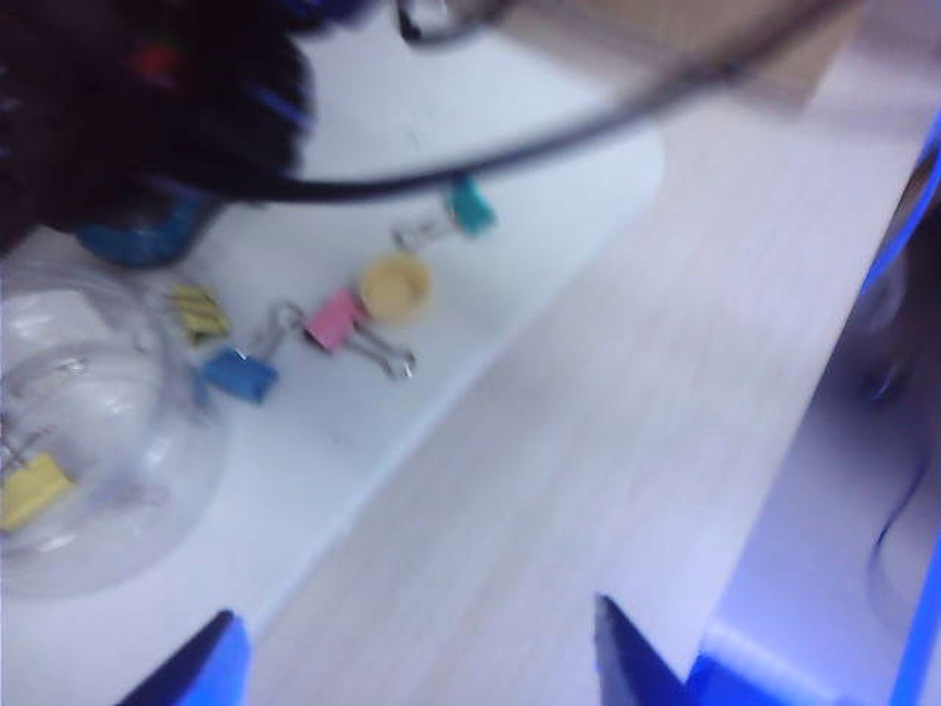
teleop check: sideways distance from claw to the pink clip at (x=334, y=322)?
Left: 6cm
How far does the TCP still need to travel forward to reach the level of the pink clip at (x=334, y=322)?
20cm
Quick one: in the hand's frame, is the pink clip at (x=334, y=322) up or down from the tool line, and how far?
Down: 5cm
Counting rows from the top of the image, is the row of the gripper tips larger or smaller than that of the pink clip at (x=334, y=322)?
Larger
